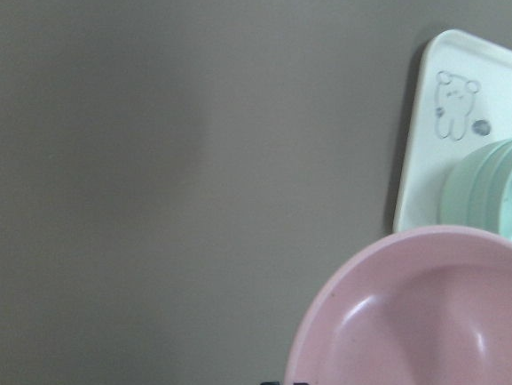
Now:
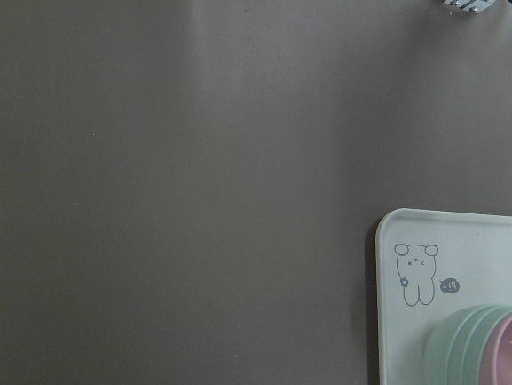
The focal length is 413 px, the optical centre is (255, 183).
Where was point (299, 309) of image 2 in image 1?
[333, 113]
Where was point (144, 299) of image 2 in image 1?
[178, 60]
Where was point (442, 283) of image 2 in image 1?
[475, 123]
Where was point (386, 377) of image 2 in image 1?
[404, 199]
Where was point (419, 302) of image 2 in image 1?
[449, 136]
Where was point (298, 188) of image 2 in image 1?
out of view
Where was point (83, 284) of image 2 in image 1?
[116, 28]
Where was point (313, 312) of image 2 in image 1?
[346, 119]
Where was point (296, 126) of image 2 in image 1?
out of view
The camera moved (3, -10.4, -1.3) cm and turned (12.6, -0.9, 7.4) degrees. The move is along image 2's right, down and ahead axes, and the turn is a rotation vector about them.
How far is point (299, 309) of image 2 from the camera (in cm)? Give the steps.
Same point in image 1: (333, 113)
Lens distortion: small
Corrected for the turn = (333, 113) rotated by (-12.6, 0.9, -7.4) degrees = (335, 194)
Shift in y = 194 - 309 = -115 px
Pixels from centre = 194 - 183 = 11 px
Depth = (focal length · move down - pixels from centre · move ahead) / shift = (413 · (-10.4) - 11 · (-1.3)) / (-115) = (-4295.2 - (-14.3)) / (-115) = -4280.9 / (-115) = 37.2 cm
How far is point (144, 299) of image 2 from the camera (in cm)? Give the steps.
Same point in image 1: (178, 60)
Lens distortion: small
Corrected for the turn = (178, 60) rotated by (-12.6, 0.9, -7.4) degrees = (179, 164)
Shift in y = 164 - 299 = -135 px
Pixels from centre = 164 - 183 = -19 px
Depth = (focal length · move down - pixels from centre · move ahead) / shift = (413 · (-10.4) - (-19) · (-1.3)) / (-135) = (-4295.2 - 24.7) / (-135) = -4319.9 / (-135) = 32.0 cm
